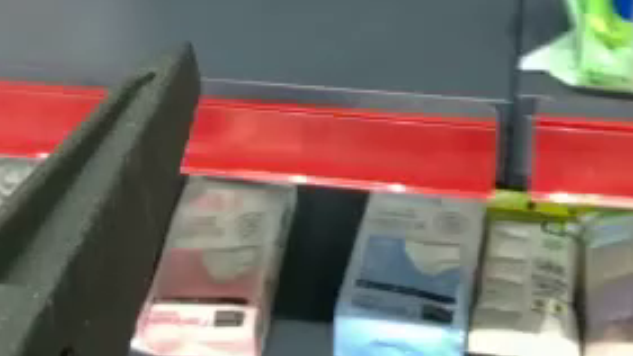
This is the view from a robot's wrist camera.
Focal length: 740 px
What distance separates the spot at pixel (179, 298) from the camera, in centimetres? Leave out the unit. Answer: 73.6
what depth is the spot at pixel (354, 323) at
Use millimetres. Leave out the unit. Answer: 696
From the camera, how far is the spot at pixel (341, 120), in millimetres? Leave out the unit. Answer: 341
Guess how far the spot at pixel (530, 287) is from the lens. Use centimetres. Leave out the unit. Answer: 67.4
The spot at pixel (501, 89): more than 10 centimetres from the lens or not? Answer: yes
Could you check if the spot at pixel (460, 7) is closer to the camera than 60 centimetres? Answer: yes
